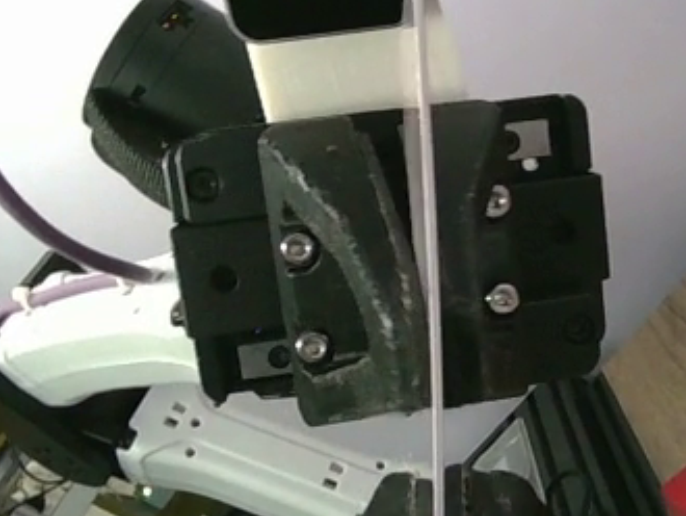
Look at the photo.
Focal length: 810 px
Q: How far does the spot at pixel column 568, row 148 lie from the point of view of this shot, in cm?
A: About 19.3 cm
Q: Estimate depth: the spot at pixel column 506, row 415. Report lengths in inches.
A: About 32.5 in
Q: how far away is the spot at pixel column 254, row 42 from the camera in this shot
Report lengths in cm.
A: About 18.3 cm
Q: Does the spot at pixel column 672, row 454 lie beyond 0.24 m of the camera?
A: Yes
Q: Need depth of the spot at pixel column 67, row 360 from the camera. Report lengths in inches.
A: About 17.5 in
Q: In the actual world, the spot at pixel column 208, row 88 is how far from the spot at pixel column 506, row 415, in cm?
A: About 64.6 cm
